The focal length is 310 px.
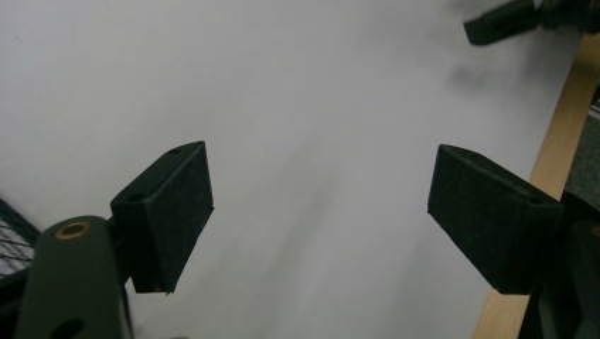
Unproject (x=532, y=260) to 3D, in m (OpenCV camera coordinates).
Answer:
(0.058, 0.023, 0.076)

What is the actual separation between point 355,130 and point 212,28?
5.65 inches

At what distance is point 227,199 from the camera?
0.617 ft

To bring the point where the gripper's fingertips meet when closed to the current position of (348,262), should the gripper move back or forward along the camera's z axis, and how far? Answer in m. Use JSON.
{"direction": "forward", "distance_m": 0.065}

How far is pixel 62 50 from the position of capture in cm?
23.1

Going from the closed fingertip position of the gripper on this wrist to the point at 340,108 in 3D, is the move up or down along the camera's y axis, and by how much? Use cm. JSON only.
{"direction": "up", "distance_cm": 4.6}

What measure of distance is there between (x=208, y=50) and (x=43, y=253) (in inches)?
8.17

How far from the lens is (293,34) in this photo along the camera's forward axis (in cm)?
24.8

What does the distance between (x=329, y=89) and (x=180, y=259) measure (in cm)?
17.1

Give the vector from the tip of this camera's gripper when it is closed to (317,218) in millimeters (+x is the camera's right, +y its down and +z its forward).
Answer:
(1, 27, 74)

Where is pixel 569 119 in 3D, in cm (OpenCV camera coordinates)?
(20.2, -3.8, 22.9)

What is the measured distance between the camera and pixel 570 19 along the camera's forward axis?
0.188 metres

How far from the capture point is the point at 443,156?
0.333 ft

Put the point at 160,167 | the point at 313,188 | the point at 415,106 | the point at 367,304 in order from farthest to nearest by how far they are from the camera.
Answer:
the point at 415,106 > the point at 313,188 > the point at 367,304 > the point at 160,167

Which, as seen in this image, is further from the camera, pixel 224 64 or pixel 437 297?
pixel 224 64

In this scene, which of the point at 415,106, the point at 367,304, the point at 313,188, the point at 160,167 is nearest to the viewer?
the point at 160,167

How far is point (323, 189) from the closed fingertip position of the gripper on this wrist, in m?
0.083

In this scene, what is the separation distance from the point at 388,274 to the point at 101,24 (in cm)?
28.2

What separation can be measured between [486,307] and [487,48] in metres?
0.203

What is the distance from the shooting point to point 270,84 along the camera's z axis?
8.88 inches

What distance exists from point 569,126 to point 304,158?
0.200m

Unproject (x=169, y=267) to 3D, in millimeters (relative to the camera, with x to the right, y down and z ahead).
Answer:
(-35, 26, 81)

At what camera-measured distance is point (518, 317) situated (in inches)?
6.58

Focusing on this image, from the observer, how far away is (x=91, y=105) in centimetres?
21.1

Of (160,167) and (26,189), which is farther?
(26,189)

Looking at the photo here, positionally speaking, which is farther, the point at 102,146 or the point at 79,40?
the point at 79,40

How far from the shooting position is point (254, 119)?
212 mm
